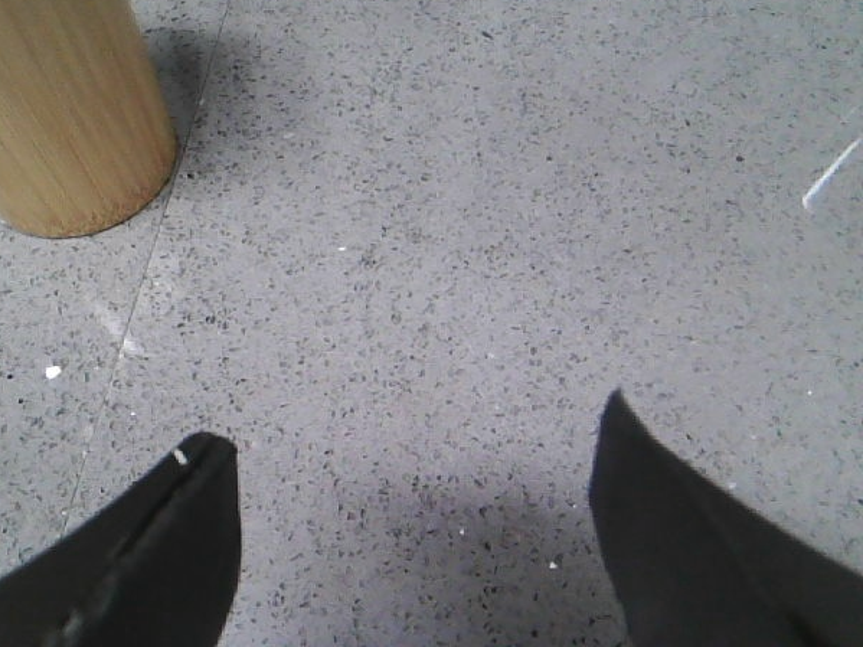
Operator: Find the gripper displacement, left-right and up-down in the camera view, that aligns it with the bamboo cup.
Robot: Adjust 4.5 in to the left and 1.4 in up.
Operator: The bamboo cup — how far ahead of the fingertips along the approach axis?
Robot: 5.3 in forward.
